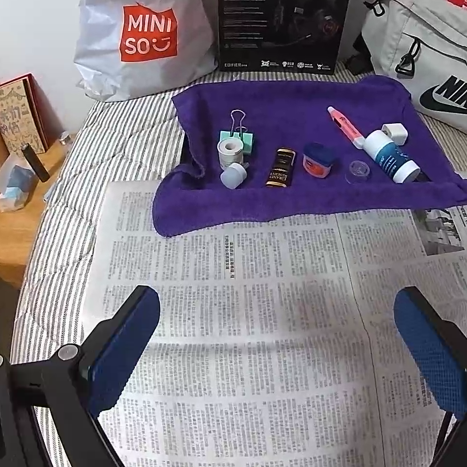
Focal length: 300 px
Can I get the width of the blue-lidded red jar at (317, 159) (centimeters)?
The blue-lidded red jar at (317, 159): about 3.7 cm.
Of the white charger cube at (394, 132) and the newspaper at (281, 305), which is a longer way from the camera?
The more distant is the white charger cube.
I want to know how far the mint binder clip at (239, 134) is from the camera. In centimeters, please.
It's roughly 36.0 cm from the lens.
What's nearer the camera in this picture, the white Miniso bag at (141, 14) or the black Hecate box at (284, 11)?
That's the white Miniso bag.
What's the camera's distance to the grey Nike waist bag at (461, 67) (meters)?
Roughly 0.371 m.
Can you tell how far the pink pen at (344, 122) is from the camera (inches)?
Maybe 15.8 in.
